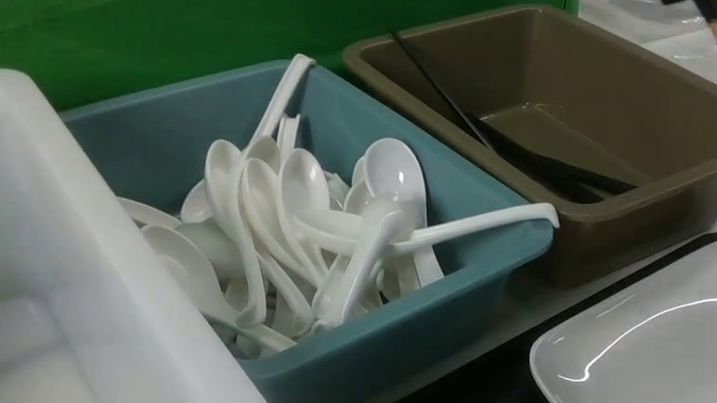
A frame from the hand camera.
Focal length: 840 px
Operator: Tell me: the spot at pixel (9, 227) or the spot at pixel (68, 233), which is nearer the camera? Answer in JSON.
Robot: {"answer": "spot at pixel (68, 233)"}
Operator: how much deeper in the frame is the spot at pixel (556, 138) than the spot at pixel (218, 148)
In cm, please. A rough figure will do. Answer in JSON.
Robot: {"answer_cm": 19}
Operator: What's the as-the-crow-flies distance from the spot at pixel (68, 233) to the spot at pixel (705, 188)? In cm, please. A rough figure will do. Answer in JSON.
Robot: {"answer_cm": 42}
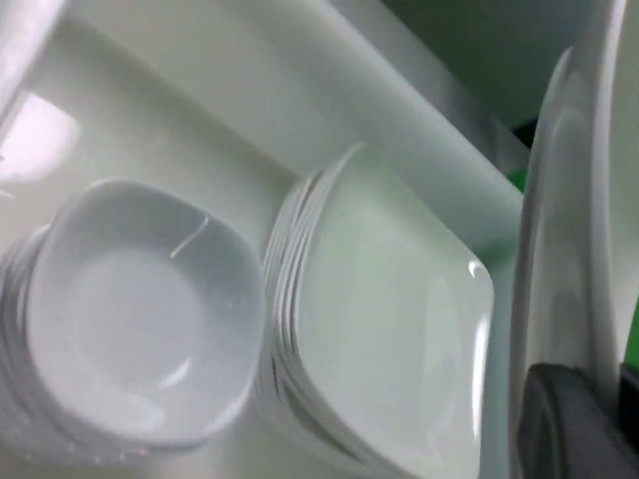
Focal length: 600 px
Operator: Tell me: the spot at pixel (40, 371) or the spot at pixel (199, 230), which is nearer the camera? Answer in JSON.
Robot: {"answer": "spot at pixel (40, 371)"}
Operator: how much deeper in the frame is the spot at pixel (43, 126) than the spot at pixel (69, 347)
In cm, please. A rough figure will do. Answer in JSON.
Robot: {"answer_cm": 15}
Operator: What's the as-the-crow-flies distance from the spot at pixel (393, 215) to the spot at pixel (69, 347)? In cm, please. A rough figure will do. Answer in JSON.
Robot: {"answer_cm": 34}
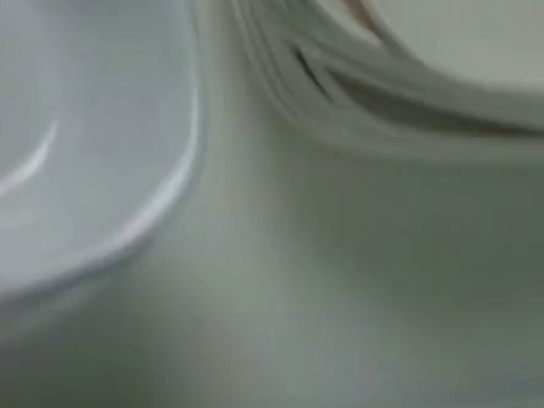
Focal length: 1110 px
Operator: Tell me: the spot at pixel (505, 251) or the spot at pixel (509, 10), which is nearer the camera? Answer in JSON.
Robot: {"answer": "spot at pixel (509, 10)"}
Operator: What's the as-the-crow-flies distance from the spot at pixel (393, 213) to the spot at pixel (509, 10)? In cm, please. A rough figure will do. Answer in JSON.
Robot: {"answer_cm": 9}
